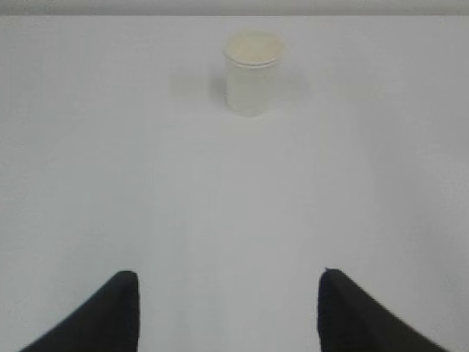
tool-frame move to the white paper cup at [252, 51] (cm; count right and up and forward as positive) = (3.3, 4.7, 44.2)
